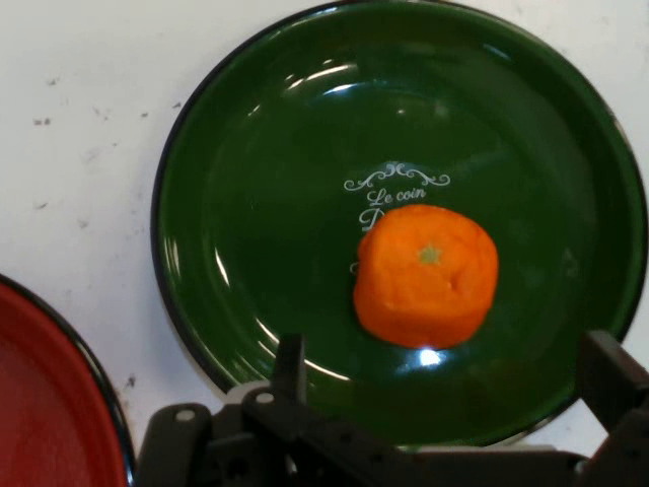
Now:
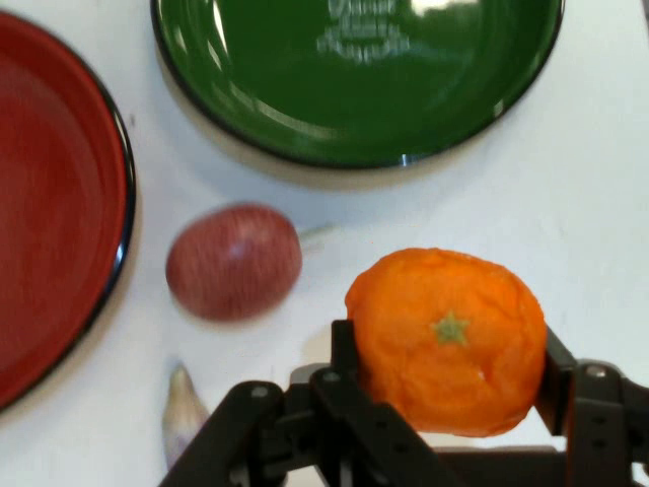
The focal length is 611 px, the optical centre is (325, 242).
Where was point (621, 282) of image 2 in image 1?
out of view
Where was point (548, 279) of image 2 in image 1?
out of view
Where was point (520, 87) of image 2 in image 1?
[614, 330]
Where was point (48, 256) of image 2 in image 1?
out of view
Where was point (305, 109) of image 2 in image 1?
[344, 350]
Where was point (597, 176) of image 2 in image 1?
out of view
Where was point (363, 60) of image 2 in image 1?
hidden
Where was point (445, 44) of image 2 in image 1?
[504, 258]
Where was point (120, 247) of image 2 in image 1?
out of view
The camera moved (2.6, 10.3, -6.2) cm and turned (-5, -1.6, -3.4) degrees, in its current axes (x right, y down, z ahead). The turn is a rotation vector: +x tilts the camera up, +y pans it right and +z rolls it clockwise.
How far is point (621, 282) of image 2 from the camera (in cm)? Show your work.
In image 1: out of view, so can't triangulate
Depth ≈ 32.7 cm
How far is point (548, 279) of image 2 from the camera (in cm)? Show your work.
In image 1: out of view, so can't triangulate
Depth ≈ 32.8 cm
